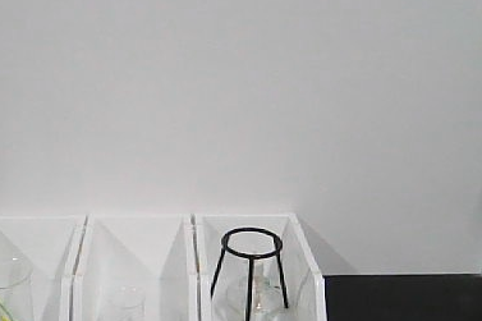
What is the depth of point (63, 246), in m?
0.950
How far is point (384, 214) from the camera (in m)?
0.965
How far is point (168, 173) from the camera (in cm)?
92.5
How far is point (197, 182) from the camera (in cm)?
93.5
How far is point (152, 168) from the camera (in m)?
0.923
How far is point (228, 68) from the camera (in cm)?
86.2
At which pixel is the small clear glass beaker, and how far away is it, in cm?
(129, 301), 92.0 cm
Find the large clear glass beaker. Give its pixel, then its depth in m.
(7, 284), 0.957 m
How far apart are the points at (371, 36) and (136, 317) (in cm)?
50.6
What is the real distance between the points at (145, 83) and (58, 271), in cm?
31.7
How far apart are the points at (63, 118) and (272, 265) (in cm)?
38.4
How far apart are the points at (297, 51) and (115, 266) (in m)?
0.414
